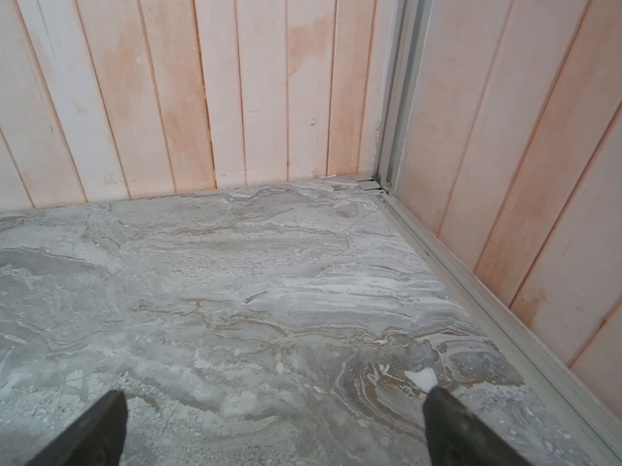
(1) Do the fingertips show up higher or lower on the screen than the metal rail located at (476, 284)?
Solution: Lower
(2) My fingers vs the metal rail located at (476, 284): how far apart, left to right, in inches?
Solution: 8.2 inches right
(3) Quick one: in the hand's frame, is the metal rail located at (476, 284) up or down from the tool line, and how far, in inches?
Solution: 4.2 inches down
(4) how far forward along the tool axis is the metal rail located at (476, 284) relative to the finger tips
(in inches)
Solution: About 8.4 inches
